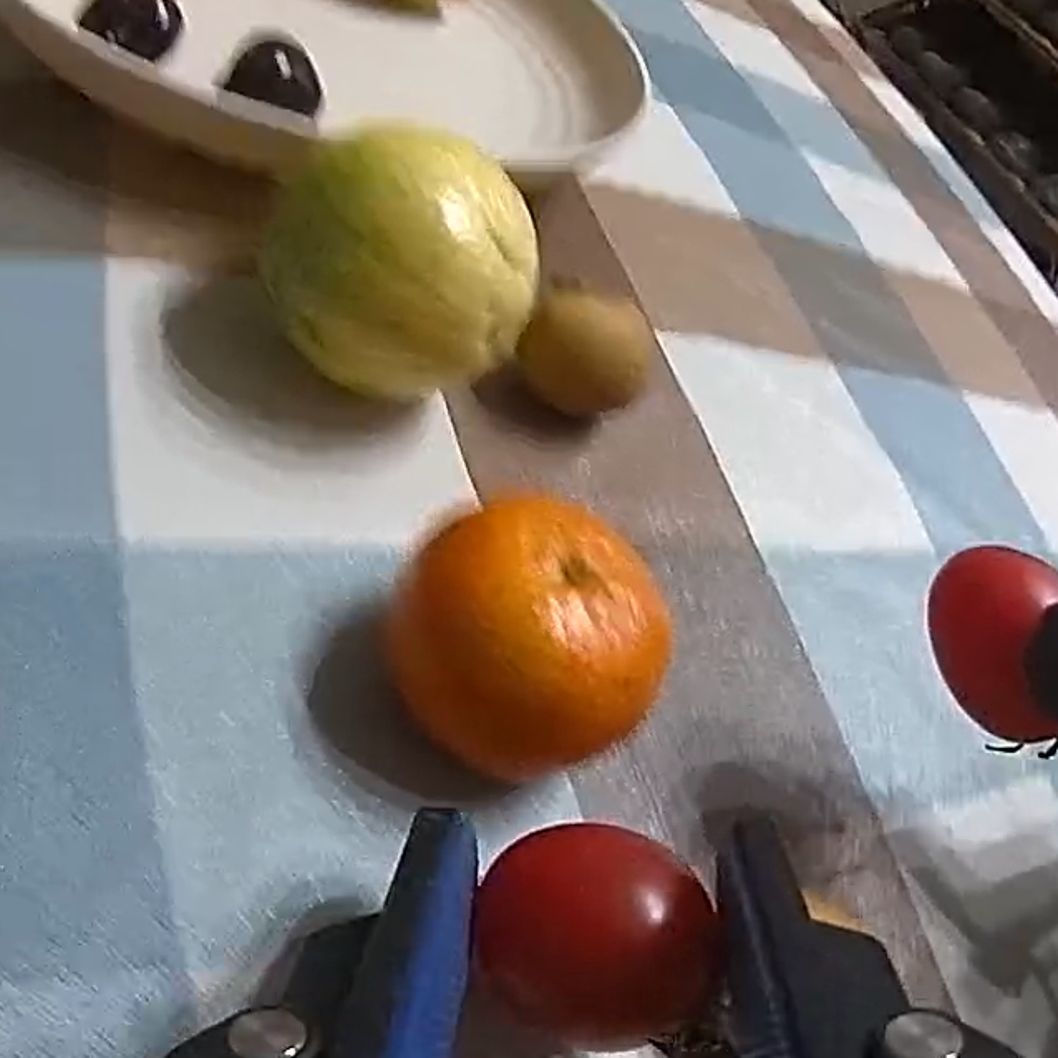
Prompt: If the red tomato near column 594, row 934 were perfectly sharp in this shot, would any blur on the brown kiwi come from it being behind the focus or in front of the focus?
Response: behind the focus

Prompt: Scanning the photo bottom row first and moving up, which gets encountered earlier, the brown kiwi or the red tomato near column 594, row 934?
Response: the red tomato

